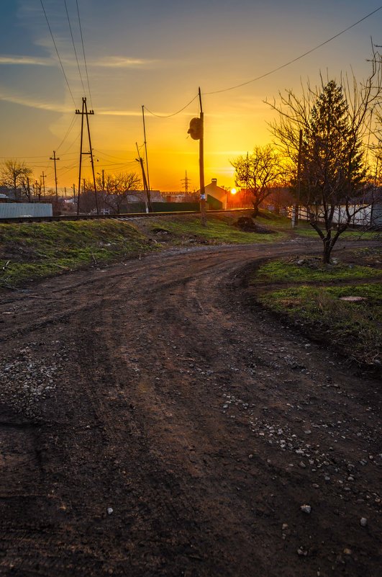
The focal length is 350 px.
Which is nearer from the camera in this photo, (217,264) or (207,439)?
(207,439)

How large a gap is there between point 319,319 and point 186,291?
399 cm

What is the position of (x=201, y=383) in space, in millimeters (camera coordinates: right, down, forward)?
(135, 1274, 4641)

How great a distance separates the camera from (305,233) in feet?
99.0

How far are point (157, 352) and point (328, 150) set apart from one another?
8898 millimetres

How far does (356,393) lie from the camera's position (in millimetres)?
4367

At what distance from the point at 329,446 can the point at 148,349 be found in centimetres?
316

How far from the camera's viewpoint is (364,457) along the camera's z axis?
3277 mm

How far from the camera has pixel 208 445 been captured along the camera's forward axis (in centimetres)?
345

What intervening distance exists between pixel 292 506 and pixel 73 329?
16.7ft

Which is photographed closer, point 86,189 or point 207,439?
point 207,439

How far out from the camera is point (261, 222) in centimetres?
3606

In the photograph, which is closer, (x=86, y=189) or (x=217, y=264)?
(x=217, y=264)

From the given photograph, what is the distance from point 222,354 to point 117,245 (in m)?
12.5

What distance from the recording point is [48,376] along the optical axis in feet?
15.8

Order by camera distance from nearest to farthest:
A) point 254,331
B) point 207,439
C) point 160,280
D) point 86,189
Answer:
point 207,439, point 254,331, point 160,280, point 86,189

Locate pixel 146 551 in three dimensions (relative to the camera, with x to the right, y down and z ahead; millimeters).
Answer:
(-311, 1832, 2414)

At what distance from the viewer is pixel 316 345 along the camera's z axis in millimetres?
5867

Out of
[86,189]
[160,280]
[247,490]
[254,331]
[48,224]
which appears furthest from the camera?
[86,189]

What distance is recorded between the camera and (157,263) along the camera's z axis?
14211 millimetres

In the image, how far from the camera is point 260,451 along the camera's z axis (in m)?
3.37

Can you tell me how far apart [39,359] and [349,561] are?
461 centimetres

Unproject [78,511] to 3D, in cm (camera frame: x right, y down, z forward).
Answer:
(-88, 175, 271)
